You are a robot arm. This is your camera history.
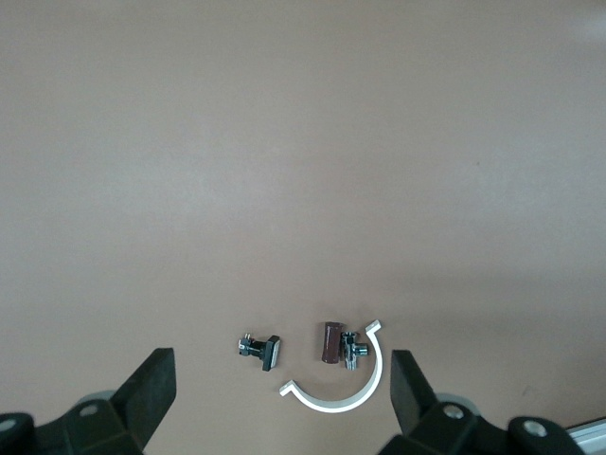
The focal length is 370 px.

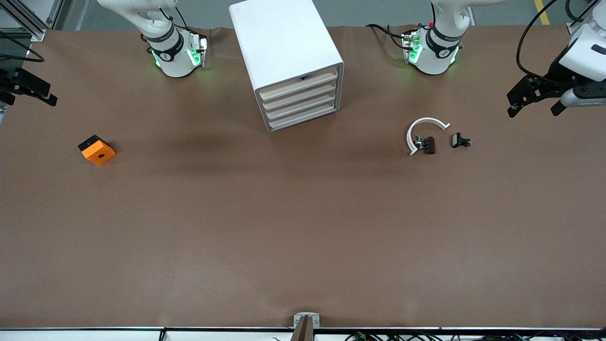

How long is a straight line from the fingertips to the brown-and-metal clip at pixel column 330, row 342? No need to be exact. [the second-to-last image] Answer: I'd put it at 17 inches.
